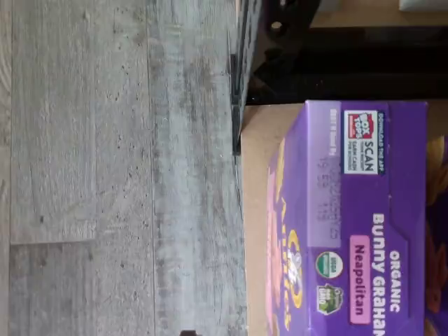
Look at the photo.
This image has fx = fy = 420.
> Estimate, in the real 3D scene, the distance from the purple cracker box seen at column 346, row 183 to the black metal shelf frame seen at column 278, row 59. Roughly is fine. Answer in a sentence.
I'd say 16 centimetres.
